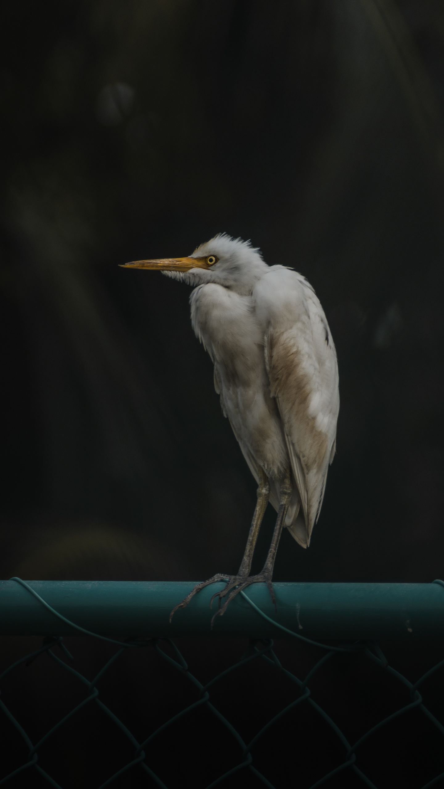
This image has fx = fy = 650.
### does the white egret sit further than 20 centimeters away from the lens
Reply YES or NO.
YES

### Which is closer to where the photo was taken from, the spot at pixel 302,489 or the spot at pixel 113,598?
spot at pixel 113,598

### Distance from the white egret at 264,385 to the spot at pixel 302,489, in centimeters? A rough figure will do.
10

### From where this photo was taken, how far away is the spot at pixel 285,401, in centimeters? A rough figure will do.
56

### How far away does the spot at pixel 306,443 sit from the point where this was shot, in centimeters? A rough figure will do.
57

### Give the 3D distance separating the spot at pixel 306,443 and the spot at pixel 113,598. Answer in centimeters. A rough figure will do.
31

